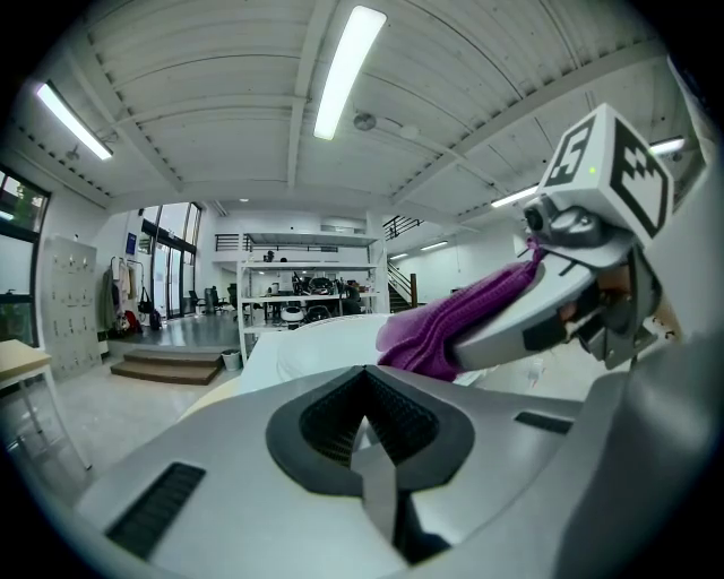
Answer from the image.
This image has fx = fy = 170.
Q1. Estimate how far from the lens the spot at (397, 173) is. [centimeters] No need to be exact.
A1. Around 240 cm.

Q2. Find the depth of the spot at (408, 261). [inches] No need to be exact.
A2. Looks like 252 in.

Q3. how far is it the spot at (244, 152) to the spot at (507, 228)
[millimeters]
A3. Just about 5867 mm.

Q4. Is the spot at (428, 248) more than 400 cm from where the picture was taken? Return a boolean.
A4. true

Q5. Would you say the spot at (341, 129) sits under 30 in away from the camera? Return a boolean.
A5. false

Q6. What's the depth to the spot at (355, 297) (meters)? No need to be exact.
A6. It's 1.52 m away.

